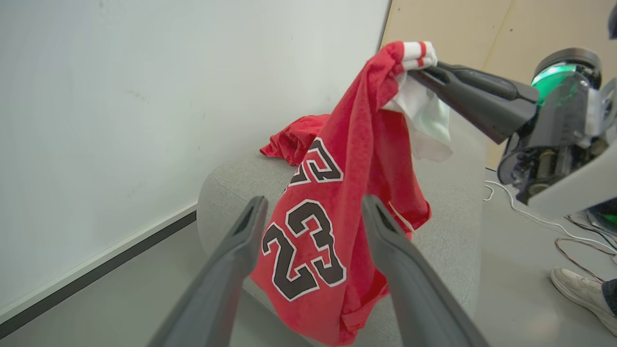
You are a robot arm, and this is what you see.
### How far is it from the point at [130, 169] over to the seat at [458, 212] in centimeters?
75.2 cm

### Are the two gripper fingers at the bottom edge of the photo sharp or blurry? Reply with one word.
Blurry

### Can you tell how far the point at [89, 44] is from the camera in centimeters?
40.8 cm

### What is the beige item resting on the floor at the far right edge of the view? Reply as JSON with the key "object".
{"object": "shoe"}

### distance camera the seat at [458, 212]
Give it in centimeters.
46.8 cm

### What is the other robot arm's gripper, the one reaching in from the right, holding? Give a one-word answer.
Jersey

